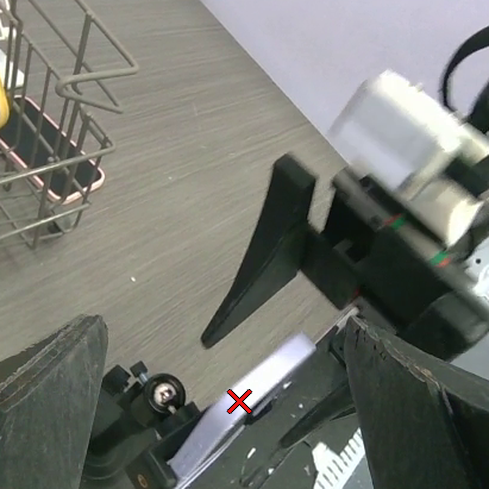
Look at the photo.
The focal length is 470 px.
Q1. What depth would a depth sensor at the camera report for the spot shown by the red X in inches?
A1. The camera is 7.9 in from the spot shown by the red X.

